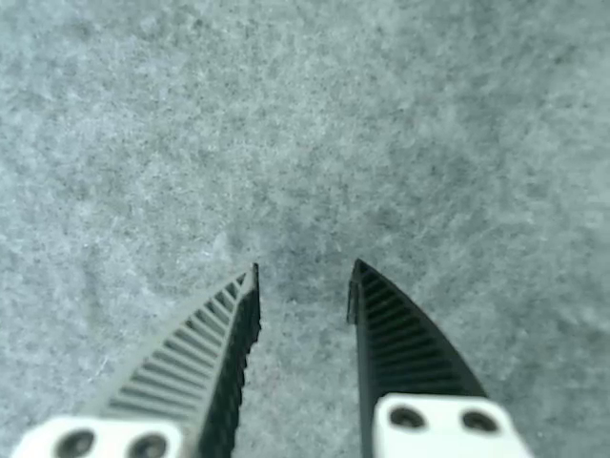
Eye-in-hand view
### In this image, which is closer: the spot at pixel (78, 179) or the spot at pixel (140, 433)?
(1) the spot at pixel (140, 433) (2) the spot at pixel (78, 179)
(1) the spot at pixel (140, 433)

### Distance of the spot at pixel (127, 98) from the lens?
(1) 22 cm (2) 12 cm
(2) 12 cm

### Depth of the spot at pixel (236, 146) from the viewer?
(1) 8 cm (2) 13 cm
(2) 13 cm

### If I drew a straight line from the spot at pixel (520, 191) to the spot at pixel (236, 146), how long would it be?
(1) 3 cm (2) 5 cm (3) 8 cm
(3) 8 cm

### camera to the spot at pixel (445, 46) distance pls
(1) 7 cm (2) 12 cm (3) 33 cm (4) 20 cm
(2) 12 cm

